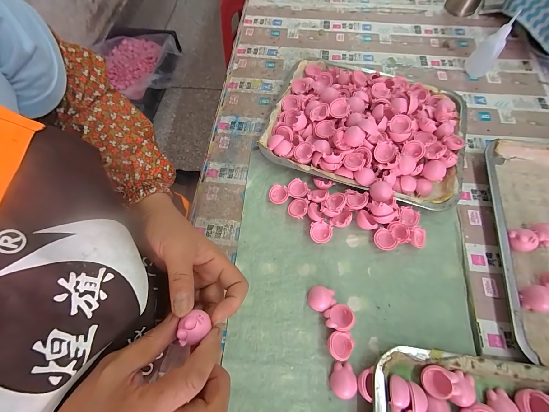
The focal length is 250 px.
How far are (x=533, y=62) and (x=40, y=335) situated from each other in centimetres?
81.4

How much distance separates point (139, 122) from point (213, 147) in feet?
0.38

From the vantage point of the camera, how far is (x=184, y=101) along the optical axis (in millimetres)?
1485

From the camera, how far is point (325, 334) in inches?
11.88

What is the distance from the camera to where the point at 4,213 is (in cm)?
16.3

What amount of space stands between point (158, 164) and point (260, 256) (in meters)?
0.17

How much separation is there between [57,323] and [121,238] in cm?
7.3

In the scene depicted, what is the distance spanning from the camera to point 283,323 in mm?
307

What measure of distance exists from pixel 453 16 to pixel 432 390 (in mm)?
705

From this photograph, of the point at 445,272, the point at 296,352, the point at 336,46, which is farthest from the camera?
the point at 336,46

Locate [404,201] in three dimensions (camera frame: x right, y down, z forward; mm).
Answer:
(181, -6, 349)

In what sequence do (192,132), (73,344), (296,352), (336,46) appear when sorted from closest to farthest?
(73,344)
(296,352)
(336,46)
(192,132)

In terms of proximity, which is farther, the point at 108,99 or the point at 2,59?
the point at 108,99

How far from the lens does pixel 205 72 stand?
62.37 inches

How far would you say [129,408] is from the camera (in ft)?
0.58

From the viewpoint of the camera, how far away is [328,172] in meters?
0.37

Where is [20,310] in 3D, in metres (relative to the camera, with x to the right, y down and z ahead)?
(-0.172, 0.071, 0.170)

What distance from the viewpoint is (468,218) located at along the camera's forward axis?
35.9cm

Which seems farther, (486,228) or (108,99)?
(486,228)

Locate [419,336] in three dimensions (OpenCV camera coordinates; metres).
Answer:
(0.172, 0.156, 0.299)

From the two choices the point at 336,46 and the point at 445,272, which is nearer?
the point at 445,272

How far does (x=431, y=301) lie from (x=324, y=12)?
611mm

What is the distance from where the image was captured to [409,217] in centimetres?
35.4
